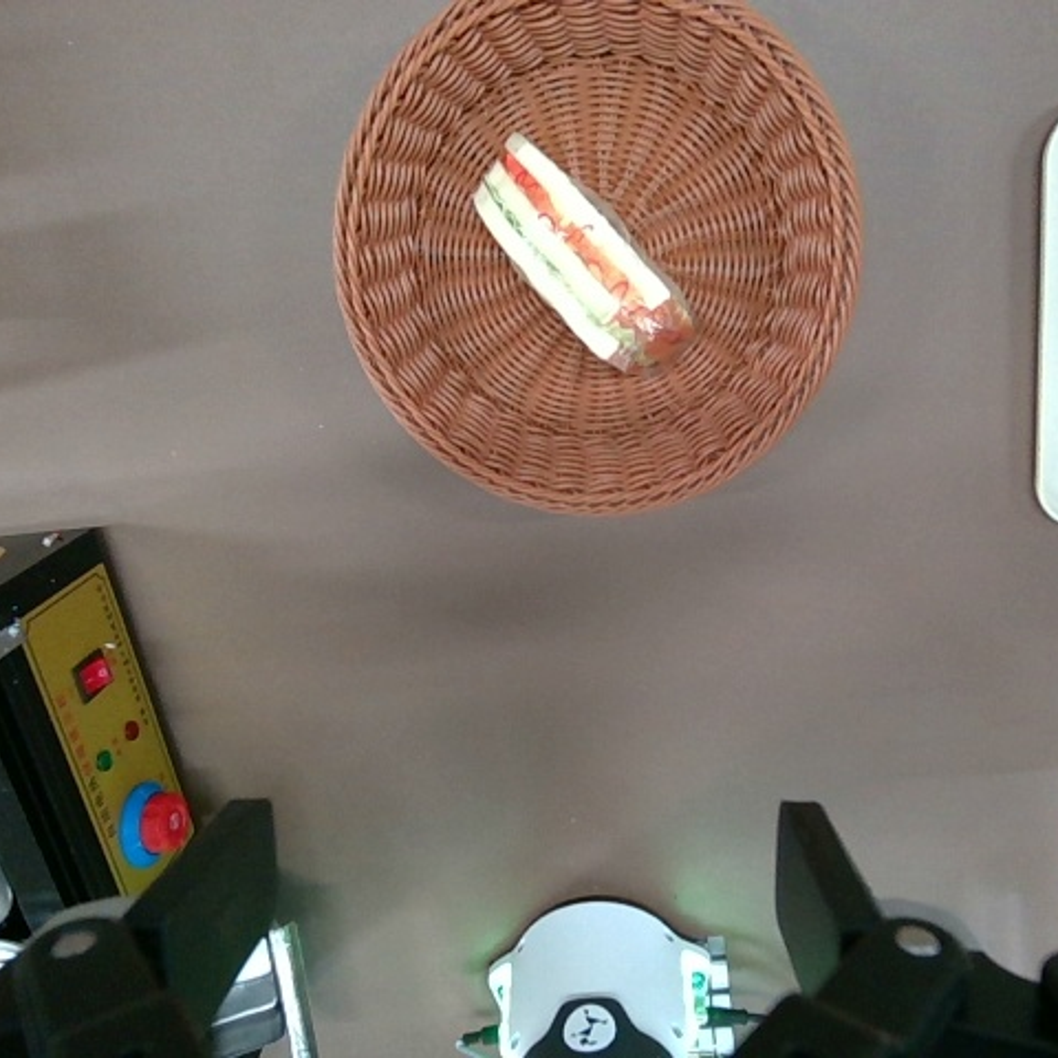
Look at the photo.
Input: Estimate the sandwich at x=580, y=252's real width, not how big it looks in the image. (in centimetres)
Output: 5.3 centimetres
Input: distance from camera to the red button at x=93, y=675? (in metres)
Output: 0.562 metres
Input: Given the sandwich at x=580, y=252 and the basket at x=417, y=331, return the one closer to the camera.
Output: the sandwich
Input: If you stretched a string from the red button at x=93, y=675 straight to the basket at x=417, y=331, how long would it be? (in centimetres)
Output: 31.4 centimetres
